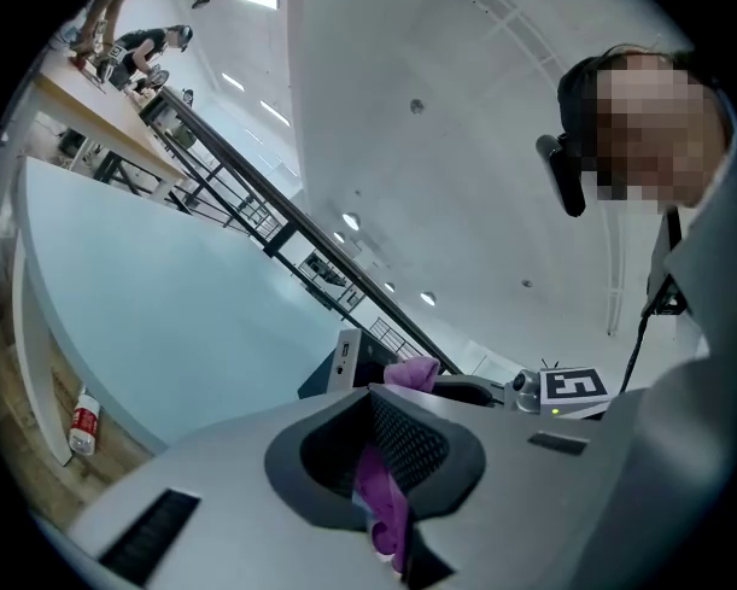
If I'm looking through this camera, how far away is the spot at pixel (x=497, y=153)?
a: 2.9 feet b: 5.9 feet
b

From this vantage point, how far off is the spot at pixel (x=524, y=244)?
a: 13.2 feet b: 35.9 feet c: 8.0 feet d: 21.8 feet
c

If I'm looking through this camera, how far away is the spot at pixel (x=526, y=281)?
a: 3.8 feet b: 5.9 feet c: 2.5 feet d: 9.2 feet
d

From the camera's point of view, is the spot at pixel (x=469, y=206) or the spot at pixel (x=420, y=367) farther away?
a: the spot at pixel (x=469, y=206) b: the spot at pixel (x=420, y=367)
a

